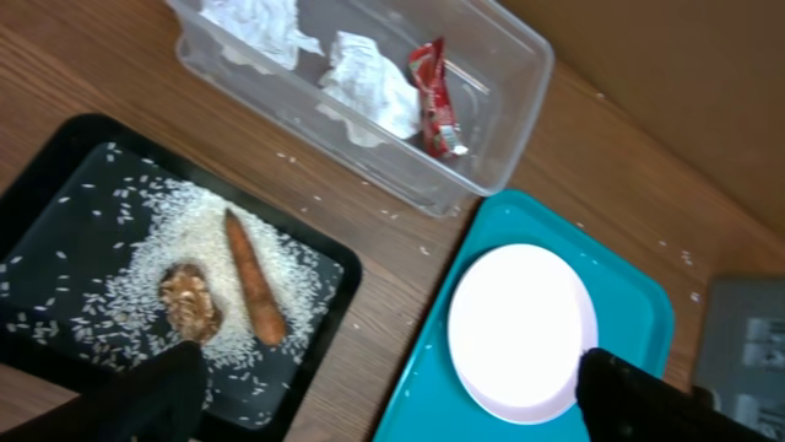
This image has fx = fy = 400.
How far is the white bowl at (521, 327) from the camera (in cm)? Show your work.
Actual size ≈ 18.4 cm
Opposite edges: (489, 411), (551, 252)
Size in the image = √((551 - 489)² + (411 - 252)²) = 171 px
Depth = focal length · actual size / size in the image = 400 · 18.4 / 171 = 43.0 cm
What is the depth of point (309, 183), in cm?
39.9
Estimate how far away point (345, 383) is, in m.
0.377
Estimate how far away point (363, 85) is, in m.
0.383
